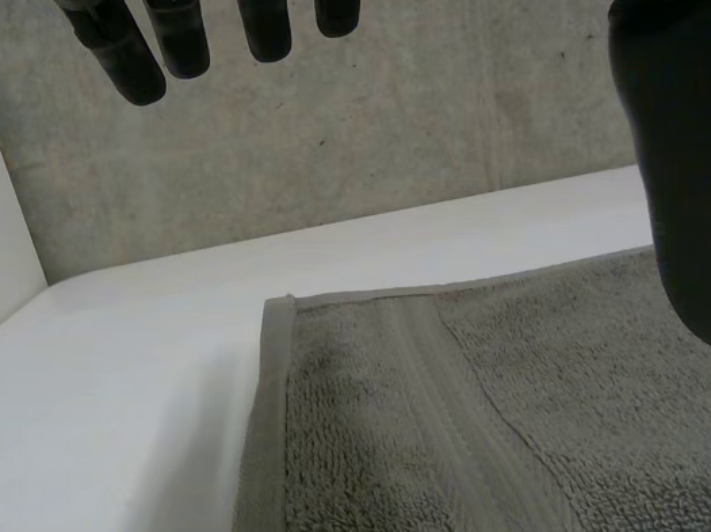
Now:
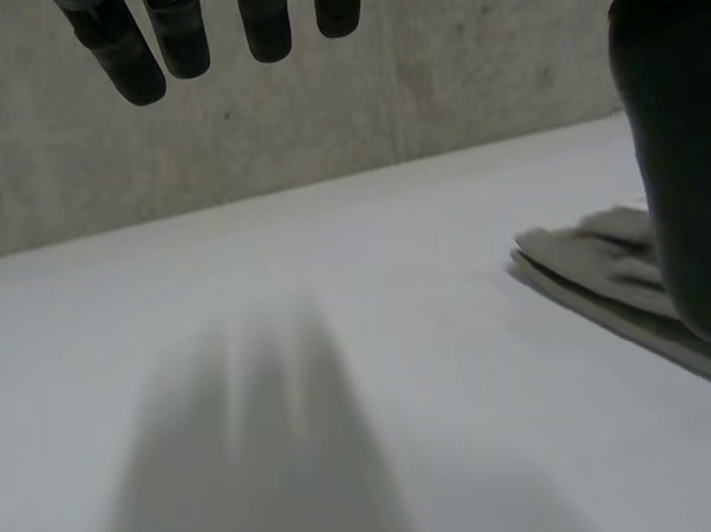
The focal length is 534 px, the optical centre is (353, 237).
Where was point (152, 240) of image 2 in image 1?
[249, 263]
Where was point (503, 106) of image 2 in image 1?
[603, 136]
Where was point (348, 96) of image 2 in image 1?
[444, 124]
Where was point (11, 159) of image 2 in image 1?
[119, 177]
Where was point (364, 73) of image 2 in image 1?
[461, 101]
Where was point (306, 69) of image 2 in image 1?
[403, 96]
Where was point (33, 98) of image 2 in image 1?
[142, 120]
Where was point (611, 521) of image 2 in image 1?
out of view
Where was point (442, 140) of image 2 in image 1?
[537, 170]
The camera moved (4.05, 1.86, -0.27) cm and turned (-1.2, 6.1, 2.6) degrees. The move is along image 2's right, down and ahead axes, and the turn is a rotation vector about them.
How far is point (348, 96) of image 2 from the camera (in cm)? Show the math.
In image 1: (444, 124)
Lens distortion: small
Corrected for the turn = (444, 124) rotated by (1.2, -6.1, -2.6) degrees = (381, 111)
Disparity in x = 381 − 348 = 33 px
Pixels from centre = 381 − 353 = 28 px
Depth = (focal length × move right − pixels from centre × move ahead) ÷ disparity = (534 × 4.05 − 28 × (-0.27)) ÷ 33 = (2162.7 − (-7.56)) ÷ 33 = 2170.26 ÷ 33 = 65.8 cm
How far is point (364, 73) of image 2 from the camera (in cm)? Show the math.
In image 1: (461, 101)
Lens distortion: small
Corrected for the turn = (461, 101) rotated by (1.2, -6.1, -2.6) degrees = (397, 88)
Disparity in x = 397 − 364 = 33 px
Pixels from centre = 397 − 353 = 44 px
Depth = (focal length × move right − pixels from centre × move ahead) ÷ disparity = (534 × 4.05 − 44 × (-0.27)) ÷ 33 = (2162.7 − (-11.88)) ÷ 33 = 2174.58 ÷ 33 = 65.9 cm
